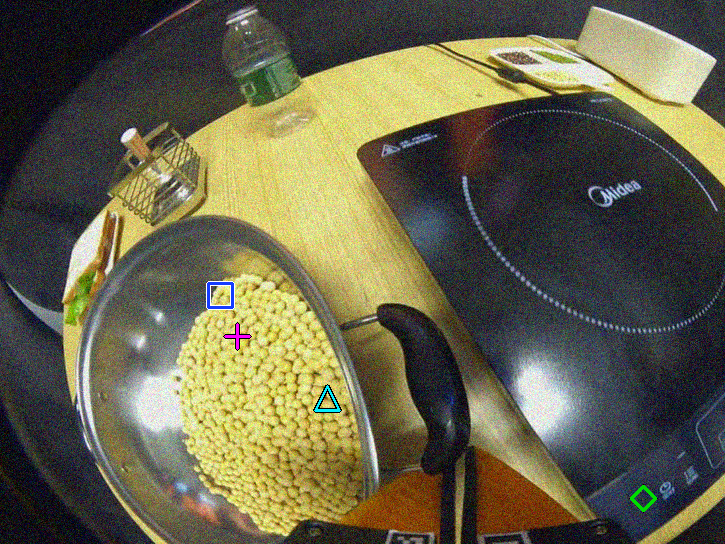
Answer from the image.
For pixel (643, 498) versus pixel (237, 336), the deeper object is pixel (237, 336).
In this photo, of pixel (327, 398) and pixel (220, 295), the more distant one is pixel (220, 295).
